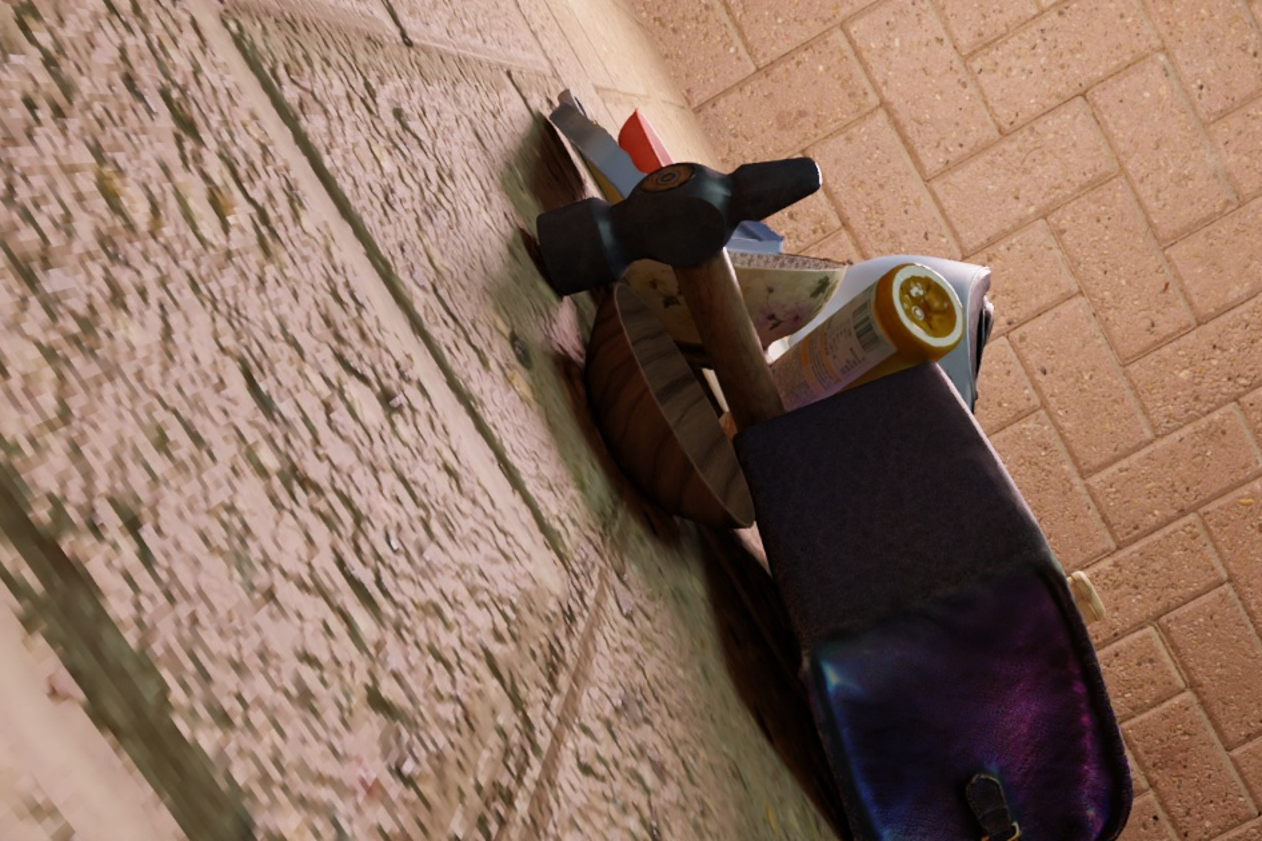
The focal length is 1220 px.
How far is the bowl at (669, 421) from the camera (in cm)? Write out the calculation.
Opposite edges: (606, 292), (748, 528)
True size ~ 11.9 cm
Apparent size = sqrt((748 - 606)**2 + (528 - 292)**2) = 275 px
Depth = focal length * true size / apparent size = 1220 * 11.9 / 275 = 52.8 cm
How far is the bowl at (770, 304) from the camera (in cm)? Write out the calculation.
Opposite edges: (632, 290), (848, 264)
True size ~ 12.1 cm
Apparent size = sqrt((848 - 632)**2 + (290 - 264)**2) = 218 px
Depth = focal length * true size / apparent size = 1220 * 12.1 / 218 = 67.7 cm
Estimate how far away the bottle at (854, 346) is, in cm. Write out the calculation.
Opposite edges: (783, 406), (953, 287)
True size ~ 11.8 cm
Apparent size = sqrt((953 - 783)**2 + (406 - 287)**2) = 208 px
Depth = focal length * true size / apparent size = 1220 * 11.8 / 208 = 69.2 cm
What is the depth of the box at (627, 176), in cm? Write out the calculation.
Opposite edges: (556, 98), (779, 250)
True size ~ 15.9 cm
Apparent size = sqrt((779 - 556)**2 + (250 - 98)**2) = 270 px
Depth = focal length * true size / apparent size = 1220 * 15.9 / 270 = 71.8 cm
